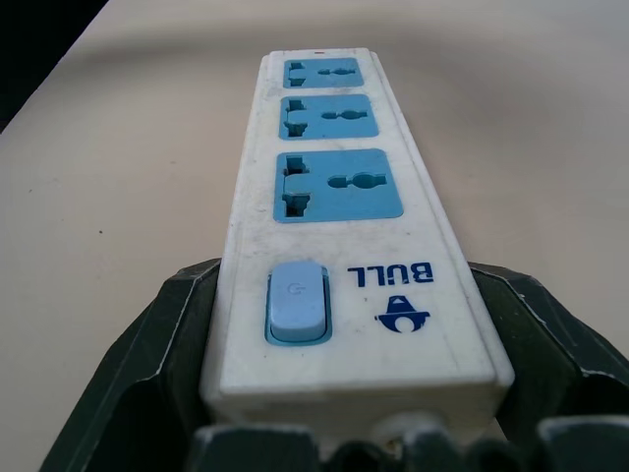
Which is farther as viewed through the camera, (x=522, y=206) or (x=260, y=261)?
(x=522, y=206)

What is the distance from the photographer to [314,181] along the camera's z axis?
0.347 ft

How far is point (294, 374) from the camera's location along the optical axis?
66 millimetres

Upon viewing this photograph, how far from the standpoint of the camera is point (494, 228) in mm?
134

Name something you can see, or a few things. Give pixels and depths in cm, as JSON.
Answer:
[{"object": "strip", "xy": [325, 188], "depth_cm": 10.3}]

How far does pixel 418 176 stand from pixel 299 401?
68 mm

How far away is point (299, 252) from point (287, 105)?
7.6 cm

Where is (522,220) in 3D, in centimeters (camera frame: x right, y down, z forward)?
(7.5, -0.5, 13.6)

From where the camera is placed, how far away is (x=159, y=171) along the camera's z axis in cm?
16.5

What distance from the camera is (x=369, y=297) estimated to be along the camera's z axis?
3.00 inches

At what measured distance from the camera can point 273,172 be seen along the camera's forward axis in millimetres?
111

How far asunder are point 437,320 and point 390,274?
13mm

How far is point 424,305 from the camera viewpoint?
7.4 centimetres

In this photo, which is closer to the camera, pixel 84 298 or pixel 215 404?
pixel 215 404

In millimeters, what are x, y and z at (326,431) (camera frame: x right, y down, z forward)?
(3, 36, 70)

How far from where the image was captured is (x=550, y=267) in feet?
0.398

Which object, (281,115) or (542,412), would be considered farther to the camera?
(281,115)
